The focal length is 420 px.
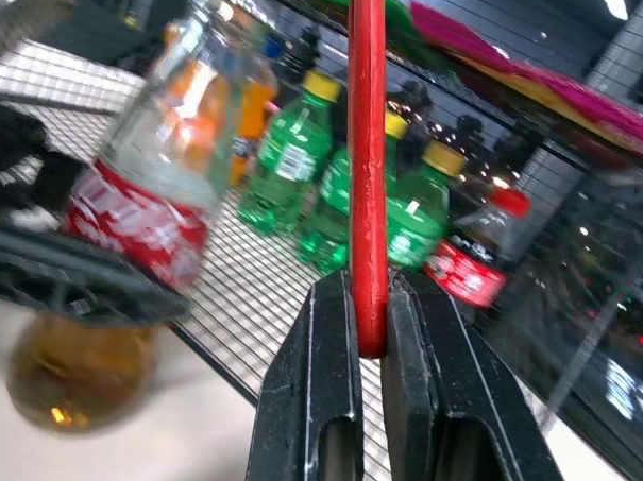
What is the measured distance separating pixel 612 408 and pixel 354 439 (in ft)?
1.473

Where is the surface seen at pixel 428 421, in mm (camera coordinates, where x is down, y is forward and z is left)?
(26, 60, -16)

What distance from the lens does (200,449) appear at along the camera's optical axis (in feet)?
0.639

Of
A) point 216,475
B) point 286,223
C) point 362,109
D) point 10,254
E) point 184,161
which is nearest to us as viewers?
point 362,109

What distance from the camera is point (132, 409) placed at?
0.196 meters

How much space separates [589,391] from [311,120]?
37.1cm

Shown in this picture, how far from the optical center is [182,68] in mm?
148

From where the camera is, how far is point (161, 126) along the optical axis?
5.67 inches

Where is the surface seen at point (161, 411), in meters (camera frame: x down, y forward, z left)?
(0.083, 0.202, 0.077)

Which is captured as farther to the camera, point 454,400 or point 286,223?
point 286,223

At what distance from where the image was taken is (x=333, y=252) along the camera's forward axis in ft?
1.301

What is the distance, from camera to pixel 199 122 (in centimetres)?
14.9

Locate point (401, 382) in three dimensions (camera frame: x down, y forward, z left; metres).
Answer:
(0.022, 0.065, -0.013)

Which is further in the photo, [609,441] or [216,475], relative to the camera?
[609,441]

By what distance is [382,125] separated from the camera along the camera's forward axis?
0.090m

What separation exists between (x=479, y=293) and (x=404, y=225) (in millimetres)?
79

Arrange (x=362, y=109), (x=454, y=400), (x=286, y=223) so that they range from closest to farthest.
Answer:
(x=454, y=400)
(x=362, y=109)
(x=286, y=223)

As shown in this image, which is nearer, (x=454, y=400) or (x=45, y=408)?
(x=454, y=400)

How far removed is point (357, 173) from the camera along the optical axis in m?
0.089

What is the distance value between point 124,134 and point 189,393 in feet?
0.456

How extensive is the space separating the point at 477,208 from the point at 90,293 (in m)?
0.290

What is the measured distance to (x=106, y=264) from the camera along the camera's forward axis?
0.426 feet

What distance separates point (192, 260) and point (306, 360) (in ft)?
0.316
